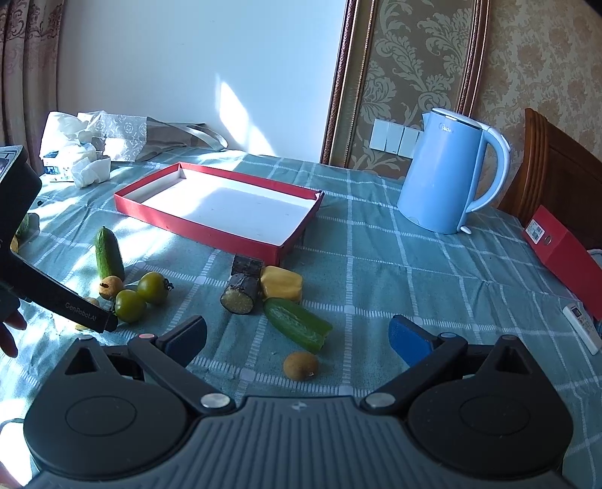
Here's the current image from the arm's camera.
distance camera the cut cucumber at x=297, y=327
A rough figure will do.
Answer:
26cm
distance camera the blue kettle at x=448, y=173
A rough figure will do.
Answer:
46cm
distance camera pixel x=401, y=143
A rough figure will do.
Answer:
73cm
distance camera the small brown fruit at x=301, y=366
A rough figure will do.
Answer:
23cm
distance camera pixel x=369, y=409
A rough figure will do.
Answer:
5cm
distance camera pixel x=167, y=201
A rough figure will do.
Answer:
46cm
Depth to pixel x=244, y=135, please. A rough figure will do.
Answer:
87cm
